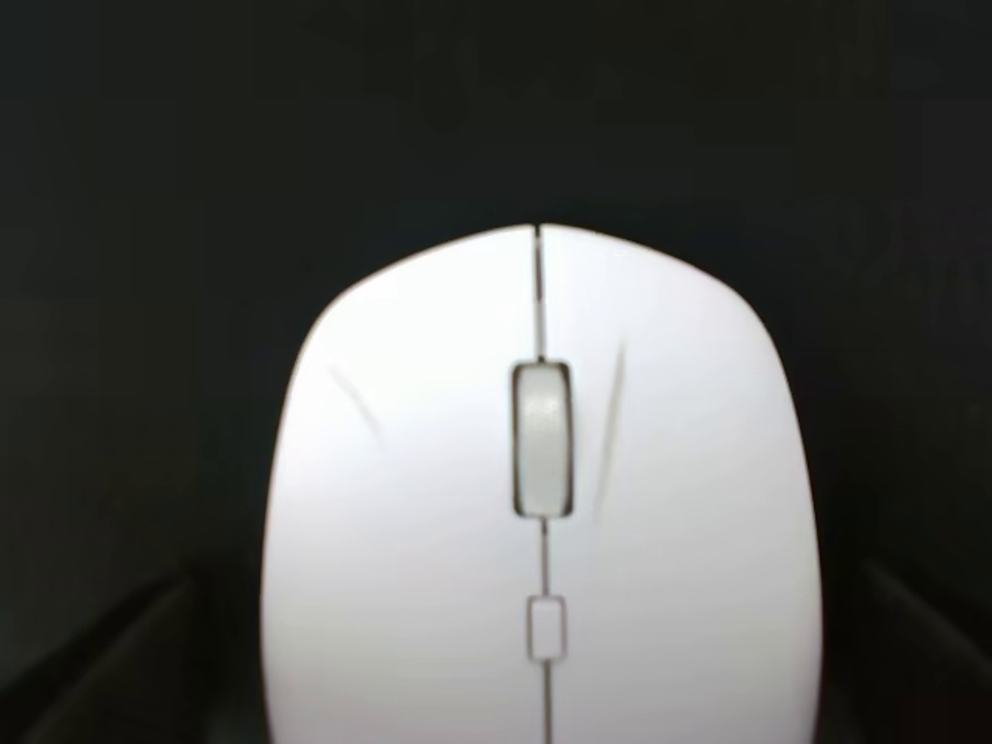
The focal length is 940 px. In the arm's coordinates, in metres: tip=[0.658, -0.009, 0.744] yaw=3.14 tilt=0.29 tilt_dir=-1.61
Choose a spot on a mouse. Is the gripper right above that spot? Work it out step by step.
Mouse: at (543, 513)
Going straight down, the gripper lands at: (519, 608)
Gap right in the image ≈ 0.001 m
Gap up in the image ≈ 0.017 m
Image right, in the arm's axes = (cos(yaw), sin(yaw)) = (cos(3.14), sin(3.14)) = (-1.000, 0.002)
Image up, in the arm's axes = (-sin(yaw), cos(yaw)) = (-0.002, -1.000)
Move = gap right × image right + gap up × image up = 0.001 × (-1.000, 0.002) + 0.017 × (-0.002, -1.000) = (-0.001, -0.017) m
Goal = tip + move = (0.658, -0.009) + (-0.001, -0.017) = (0.657, -0.026) m
Length of the move = √((-0.001)² + (-0.017)²) = 0.017 m
Lined up (within 0.02 m)? 0.017 < 0.02, so yes
